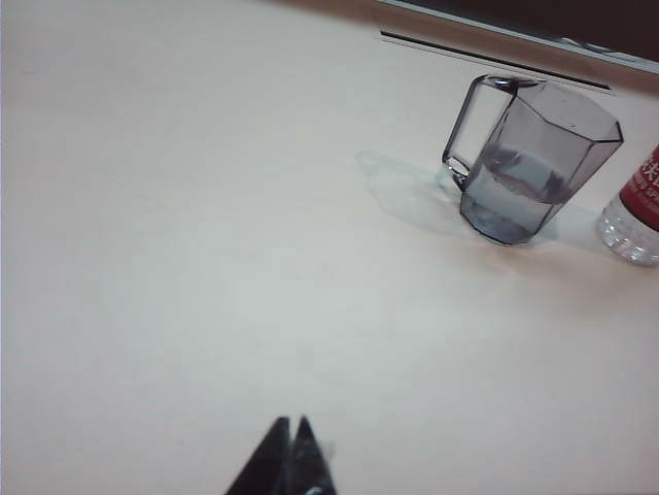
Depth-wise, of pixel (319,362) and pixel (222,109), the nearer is pixel (319,362).
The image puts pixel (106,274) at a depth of 10.2 in.
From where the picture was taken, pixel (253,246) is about 11.8 in away.
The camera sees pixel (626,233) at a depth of 15.6 in.
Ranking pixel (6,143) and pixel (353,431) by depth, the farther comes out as pixel (6,143).
